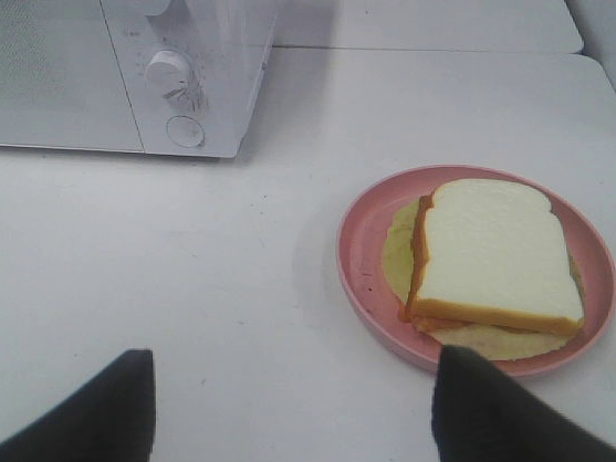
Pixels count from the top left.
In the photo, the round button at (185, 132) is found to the left of the gripper.
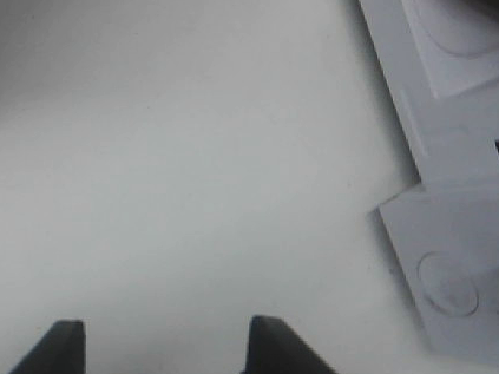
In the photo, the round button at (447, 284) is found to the right of the gripper.
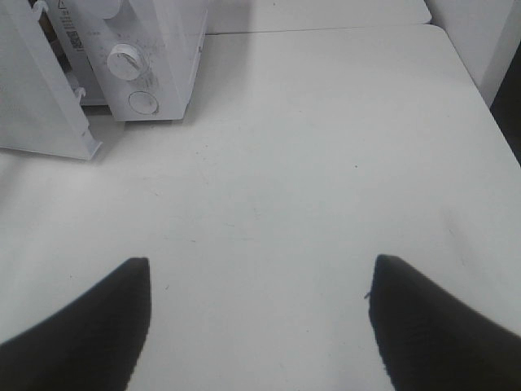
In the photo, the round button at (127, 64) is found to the left of the gripper.
